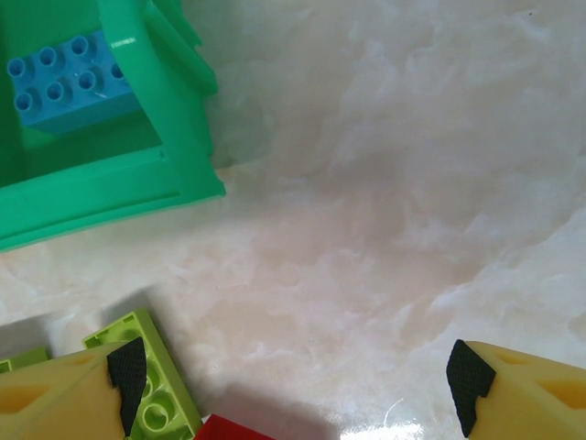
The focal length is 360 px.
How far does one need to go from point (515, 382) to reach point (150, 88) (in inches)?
4.59

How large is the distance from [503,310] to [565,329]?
0.082 feet

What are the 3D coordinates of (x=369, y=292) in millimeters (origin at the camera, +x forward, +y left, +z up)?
(160, -34, -31)

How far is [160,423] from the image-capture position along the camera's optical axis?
0.166 m

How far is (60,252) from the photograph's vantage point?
18.7cm

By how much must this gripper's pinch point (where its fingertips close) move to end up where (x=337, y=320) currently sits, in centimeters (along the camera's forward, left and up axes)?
(6.9, -1.9, -0.8)

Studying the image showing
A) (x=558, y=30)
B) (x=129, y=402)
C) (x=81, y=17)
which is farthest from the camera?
(x=81, y=17)

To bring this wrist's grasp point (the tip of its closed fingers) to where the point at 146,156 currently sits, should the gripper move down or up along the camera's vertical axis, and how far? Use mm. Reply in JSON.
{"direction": "up", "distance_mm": 60}

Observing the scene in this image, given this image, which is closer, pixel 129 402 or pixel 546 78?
pixel 129 402

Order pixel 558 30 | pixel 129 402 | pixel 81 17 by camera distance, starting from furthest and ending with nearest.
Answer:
pixel 81 17 > pixel 558 30 > pixel 129 402

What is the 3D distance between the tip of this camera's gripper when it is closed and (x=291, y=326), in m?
0.074

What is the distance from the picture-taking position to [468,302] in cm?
15.3

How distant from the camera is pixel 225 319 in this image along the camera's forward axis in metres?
0.172

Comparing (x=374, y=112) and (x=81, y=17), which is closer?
(x=374, y=112)

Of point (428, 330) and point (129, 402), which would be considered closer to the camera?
point (129, 402)

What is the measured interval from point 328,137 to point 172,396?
0.136 m

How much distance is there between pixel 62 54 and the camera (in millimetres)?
160

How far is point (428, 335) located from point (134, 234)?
14.7cm

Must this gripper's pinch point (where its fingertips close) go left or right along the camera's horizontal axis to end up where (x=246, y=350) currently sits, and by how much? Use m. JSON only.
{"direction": "left", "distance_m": 0.023}

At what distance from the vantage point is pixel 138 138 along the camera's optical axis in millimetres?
178

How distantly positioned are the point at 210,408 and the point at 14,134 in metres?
0.172

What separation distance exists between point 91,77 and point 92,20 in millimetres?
50

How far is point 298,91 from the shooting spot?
0.546 feet

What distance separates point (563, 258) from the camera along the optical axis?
14.7cm

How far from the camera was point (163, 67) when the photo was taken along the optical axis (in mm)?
109

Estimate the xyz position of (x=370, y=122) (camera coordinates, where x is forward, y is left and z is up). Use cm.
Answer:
(16.1, -3.5, 4.5)

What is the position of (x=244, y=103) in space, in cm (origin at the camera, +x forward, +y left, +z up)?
(17.1, 2.3, 5.7)
